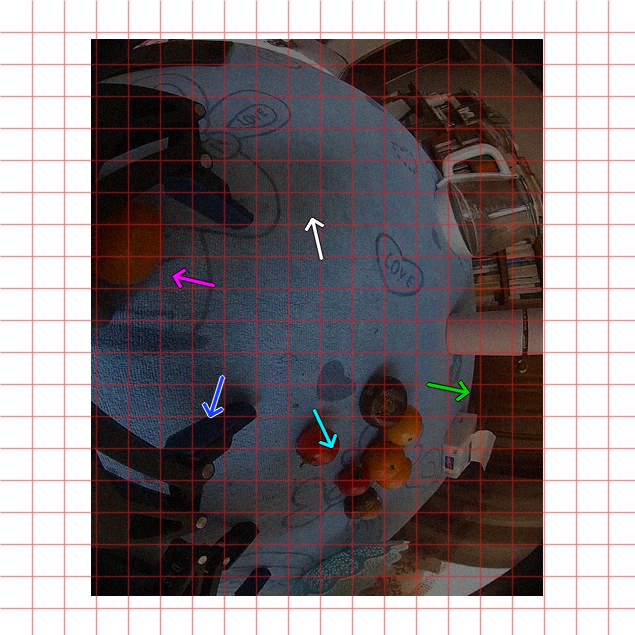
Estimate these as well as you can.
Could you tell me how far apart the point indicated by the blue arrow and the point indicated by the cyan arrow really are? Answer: Roughly 7 cm in a straight line.
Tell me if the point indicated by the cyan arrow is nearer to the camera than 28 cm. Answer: Yes
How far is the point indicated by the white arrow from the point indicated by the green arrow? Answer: Estimated: 47 cm.
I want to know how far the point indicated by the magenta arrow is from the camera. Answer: It's 9 cm away.
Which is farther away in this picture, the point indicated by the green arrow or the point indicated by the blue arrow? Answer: I think the point indicated by the green arrow.
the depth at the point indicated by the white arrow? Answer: Depth: 14 cm.
